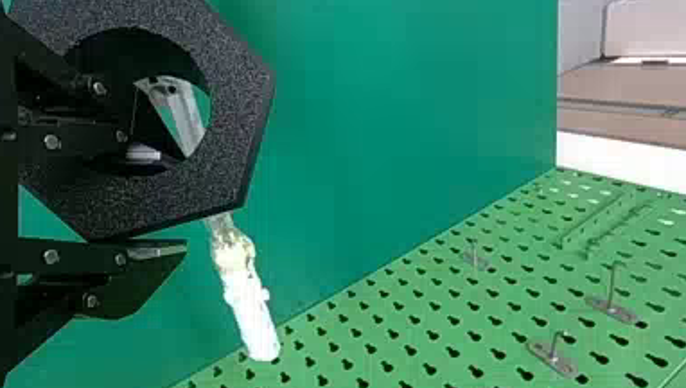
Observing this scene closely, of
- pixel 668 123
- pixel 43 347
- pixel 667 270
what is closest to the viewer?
pixel 43 347

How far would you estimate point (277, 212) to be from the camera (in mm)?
720

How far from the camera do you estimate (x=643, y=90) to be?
1.683m

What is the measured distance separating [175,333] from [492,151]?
0.803 metres

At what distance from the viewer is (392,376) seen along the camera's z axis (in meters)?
0.620

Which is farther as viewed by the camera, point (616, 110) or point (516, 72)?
point (616, 110)

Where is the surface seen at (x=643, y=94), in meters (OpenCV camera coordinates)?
(1.282, -0.425, 1.644)

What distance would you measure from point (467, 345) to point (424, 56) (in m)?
0.550

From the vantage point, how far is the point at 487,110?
2.978 feet

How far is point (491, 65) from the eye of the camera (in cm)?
87.3

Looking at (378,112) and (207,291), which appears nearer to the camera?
(207,291)

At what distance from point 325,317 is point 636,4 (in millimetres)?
2446

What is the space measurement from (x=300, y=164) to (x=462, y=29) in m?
0.445

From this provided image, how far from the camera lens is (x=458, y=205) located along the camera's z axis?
946 mm

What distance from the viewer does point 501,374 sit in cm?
57.8

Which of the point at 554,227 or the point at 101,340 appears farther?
the point at 554,227

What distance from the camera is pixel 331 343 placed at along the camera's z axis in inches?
28.38

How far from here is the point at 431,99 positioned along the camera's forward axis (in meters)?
0.820

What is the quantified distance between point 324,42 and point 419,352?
0.556 metres

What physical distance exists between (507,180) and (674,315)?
479 mm

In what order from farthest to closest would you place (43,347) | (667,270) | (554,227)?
(554,227)
(667,270)
(43,347)

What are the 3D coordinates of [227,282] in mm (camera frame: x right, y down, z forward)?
(-114, 87, 378)

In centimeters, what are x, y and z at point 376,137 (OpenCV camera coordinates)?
(6.6, -11.3, 77.8)
